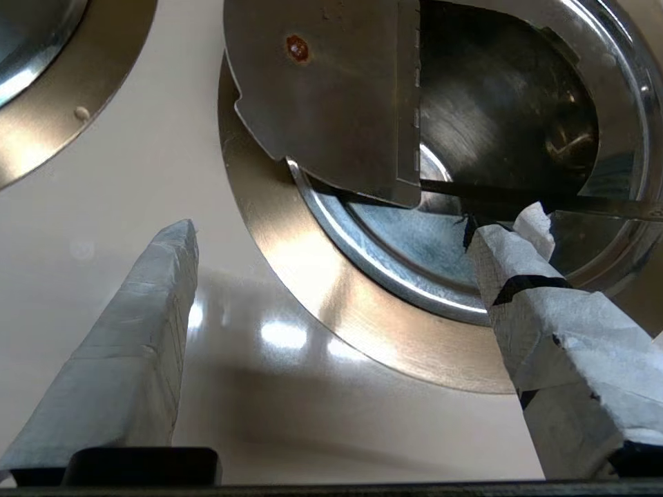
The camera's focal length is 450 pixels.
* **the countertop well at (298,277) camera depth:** 0.215 m.
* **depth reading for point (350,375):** 0.211 m.
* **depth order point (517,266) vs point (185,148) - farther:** Point (185,148).
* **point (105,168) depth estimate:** 0.205 m.
